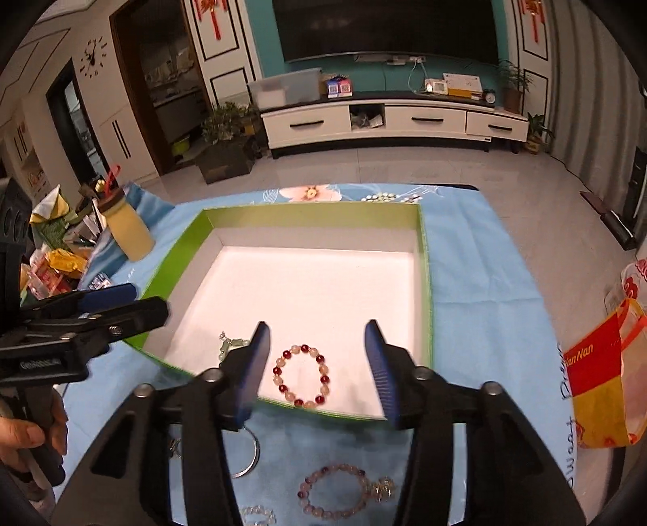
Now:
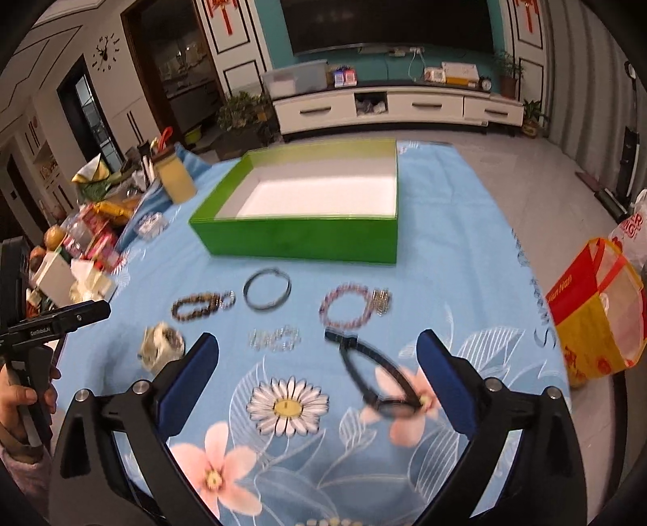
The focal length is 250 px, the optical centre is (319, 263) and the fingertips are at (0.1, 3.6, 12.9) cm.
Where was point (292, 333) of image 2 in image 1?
[265, 513]
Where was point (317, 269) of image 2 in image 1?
[295, 430]
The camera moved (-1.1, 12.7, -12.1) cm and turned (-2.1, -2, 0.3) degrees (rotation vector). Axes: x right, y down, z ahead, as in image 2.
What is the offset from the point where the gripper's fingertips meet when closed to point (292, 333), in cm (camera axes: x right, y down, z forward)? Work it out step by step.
Match in image 1: (265, 513)
Lens distortion: too large to triangulate
Depth by eye ≈ 25.1 cm
Right of the camera ≈ -2.8 cm
Down from the camera ≈ 7.3 cm
From the fingertips = (right, down, depth) - fingertips = (-2.8, 7.3, 25.1) - (0.1, 3.6, 12.9) = (-2.9, 3.7, 12.2) cm
Would closing now pinch that exact spot? no
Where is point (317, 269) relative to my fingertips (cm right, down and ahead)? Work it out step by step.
Match in image 1: (295, 430)
Lens distortion: too large to triangulate
Depth by eye ≈ 30.3 cm
Right of the camera = (x - centre x) · depth / focal length = (317 - 319) · 30.3 / 250 = -0.2 cm
Down from the camera = (y - centre y) · depth / focal length = (269 - 263) · 30.3 / 250 = 0.7 cm
From the fingertips = (right, down, depth) - fingertips = (-0.2, 0.7, 30.3) - (0.1, 3.6, 12.9) = (-0.3, -2.9, 17.4) cm
Would closing now pinch that exact spot? no
